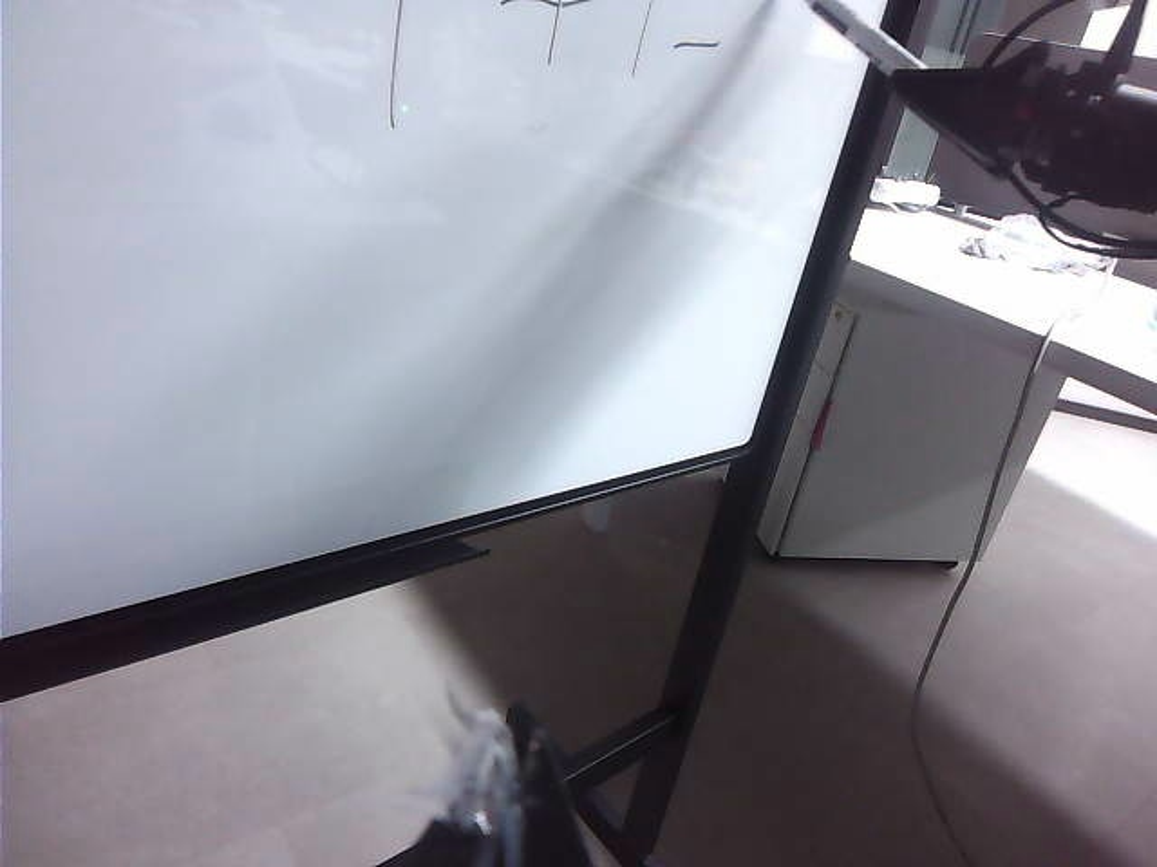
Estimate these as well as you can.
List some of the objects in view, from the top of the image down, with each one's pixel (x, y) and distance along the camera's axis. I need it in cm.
- whiteboard: [286, 280], 39.2 cm
- white cabinet: [893, 448], 172.3 cm

